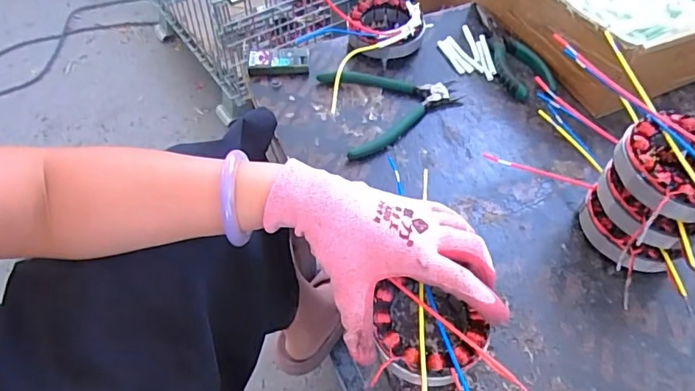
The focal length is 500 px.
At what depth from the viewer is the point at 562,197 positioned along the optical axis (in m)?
0.456

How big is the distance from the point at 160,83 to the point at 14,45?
479 millimetres

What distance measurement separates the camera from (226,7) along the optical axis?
100.9cm

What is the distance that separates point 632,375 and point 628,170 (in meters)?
0.149

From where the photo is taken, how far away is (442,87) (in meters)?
0.522

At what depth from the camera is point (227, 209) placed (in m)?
0.354

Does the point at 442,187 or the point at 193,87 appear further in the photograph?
the point at 193,87

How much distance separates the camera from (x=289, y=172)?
34.0 centimetres

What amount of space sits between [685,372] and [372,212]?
25.9 centimetres

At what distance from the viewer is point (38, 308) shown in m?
0.367

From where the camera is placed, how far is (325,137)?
1.626ft

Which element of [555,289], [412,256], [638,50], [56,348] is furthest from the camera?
[638,50]

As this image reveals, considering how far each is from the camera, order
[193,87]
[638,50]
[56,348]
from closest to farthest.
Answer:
[56,348] → [638,50] → [193,87]

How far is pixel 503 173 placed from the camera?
47.2 centimetres

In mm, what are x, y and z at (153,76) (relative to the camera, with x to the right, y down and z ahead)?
(-584, -360, 1500)

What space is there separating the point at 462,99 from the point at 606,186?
181 mm

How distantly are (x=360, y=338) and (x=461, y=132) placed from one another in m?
0.249

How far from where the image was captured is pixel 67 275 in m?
0.376

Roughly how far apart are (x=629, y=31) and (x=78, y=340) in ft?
1.844

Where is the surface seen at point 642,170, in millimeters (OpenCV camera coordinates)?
(209, -18, 353)

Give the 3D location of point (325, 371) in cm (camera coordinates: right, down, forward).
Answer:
(-4.0, 31.8, 90.0)

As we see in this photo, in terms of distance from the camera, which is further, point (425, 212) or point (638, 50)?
point (638, 50)

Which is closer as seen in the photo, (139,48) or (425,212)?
(425,212)
